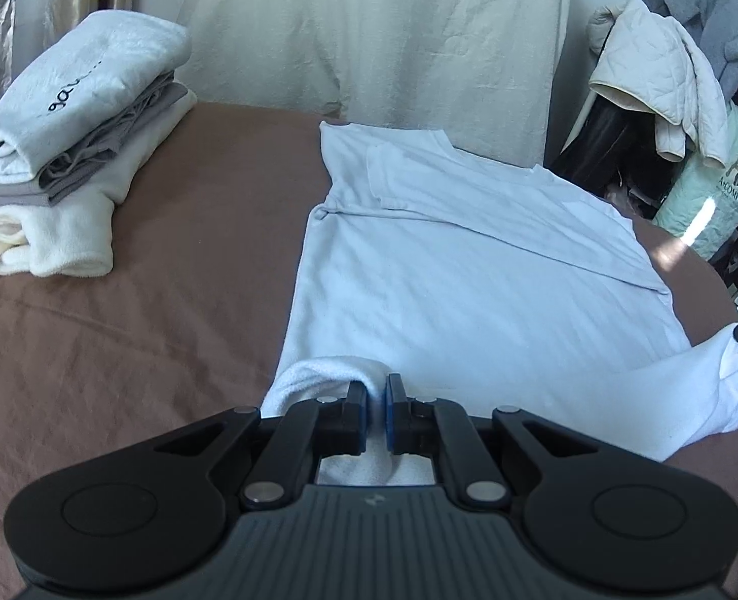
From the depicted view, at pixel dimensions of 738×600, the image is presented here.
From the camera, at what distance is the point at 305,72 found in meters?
0.635

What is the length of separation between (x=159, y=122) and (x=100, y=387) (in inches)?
12.86

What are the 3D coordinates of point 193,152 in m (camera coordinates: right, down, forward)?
(-0.211, -0.179, 0.398)

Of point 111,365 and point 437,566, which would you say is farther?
point 111,365

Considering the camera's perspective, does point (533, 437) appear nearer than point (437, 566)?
No

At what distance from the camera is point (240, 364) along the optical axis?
22.3cm

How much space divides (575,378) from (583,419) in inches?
1.62

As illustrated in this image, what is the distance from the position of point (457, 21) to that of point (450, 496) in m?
0.799

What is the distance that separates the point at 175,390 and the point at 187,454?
0.466ft

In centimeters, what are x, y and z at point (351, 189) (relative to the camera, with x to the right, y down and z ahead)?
(-1.9, -11.7, 39.1)

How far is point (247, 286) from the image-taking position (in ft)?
0.901

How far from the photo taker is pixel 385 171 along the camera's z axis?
42.6 centimetres

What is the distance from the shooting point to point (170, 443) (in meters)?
0.075

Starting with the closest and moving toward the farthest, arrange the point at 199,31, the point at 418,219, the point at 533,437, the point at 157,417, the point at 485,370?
the point at 533,437 < the point at 157,417 < the point at 485,370 < the point at 418,219 < the point at 199,31

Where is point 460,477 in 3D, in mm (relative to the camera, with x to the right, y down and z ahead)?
(18, 34, 66)

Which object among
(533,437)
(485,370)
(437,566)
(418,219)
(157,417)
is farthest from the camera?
(418,219)

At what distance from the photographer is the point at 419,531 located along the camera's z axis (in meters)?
0.052

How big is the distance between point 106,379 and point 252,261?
0.149 meters

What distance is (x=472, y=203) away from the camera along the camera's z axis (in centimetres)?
42.3

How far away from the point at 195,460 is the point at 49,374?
7.83 inches

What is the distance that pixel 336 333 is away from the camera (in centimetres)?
25.4

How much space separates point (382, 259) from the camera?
31.7 centimetres

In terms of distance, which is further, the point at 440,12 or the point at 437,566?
the point at 440,12
